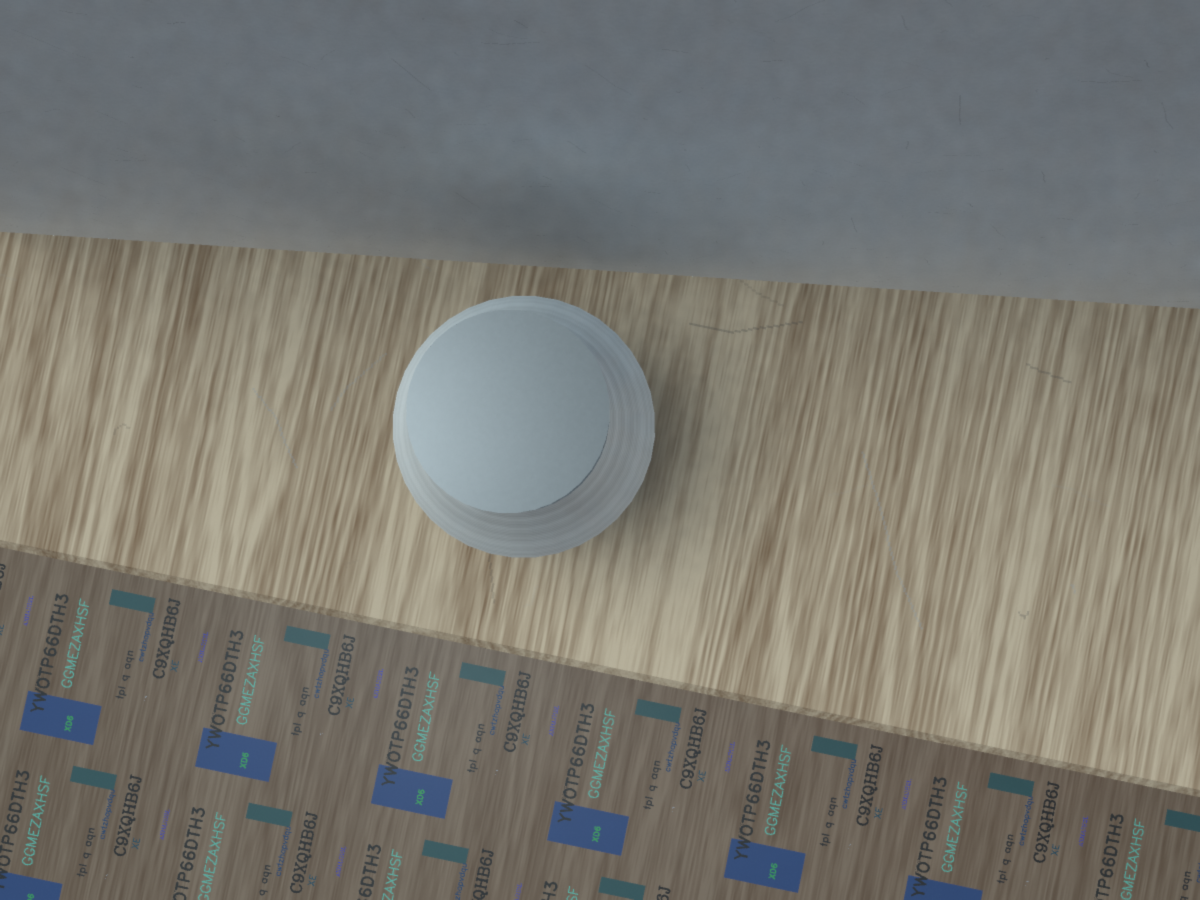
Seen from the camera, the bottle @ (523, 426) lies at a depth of 7.6 in.
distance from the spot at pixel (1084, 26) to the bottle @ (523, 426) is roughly 3.6 in
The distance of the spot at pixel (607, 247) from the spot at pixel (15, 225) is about 5.7 in.
